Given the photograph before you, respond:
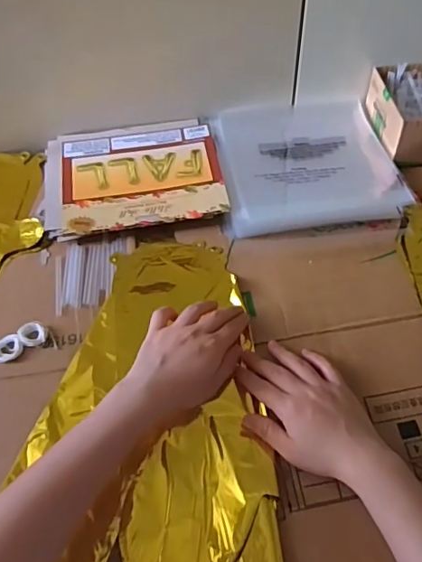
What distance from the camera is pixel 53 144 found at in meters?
0.692

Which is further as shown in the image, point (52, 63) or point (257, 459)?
point (52, 63)

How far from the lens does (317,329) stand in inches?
20.82

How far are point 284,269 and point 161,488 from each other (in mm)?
265

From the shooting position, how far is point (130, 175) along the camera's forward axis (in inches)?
25.42

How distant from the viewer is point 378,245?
58.9 cm

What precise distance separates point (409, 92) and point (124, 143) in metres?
0.386

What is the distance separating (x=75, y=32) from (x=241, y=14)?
219 mm

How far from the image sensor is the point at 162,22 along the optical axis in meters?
0.691

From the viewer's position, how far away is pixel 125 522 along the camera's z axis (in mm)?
436

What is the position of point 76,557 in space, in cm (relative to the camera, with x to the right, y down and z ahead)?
(-11.3, 23.3, 44.0)

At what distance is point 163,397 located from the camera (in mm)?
431

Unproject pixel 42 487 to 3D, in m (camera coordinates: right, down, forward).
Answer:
(-0.118, 0.145, 0.369)

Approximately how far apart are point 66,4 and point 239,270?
387 mm

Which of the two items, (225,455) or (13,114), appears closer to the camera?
(225,455)

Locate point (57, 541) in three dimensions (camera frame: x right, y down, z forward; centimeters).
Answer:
(-10.8, 18.3, 36.8)

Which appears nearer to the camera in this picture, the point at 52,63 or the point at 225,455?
the point at 225,455

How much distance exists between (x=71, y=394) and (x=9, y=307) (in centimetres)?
12.7

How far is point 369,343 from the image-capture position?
0.513m

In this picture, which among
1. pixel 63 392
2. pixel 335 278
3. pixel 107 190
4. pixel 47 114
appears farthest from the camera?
pixel 47 114

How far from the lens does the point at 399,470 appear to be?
408 millimetres

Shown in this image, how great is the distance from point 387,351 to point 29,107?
0.540 metres

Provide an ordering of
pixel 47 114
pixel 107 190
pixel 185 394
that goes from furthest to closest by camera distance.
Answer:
pixel 47 114 → pixel 107 190 → pixel 185 394
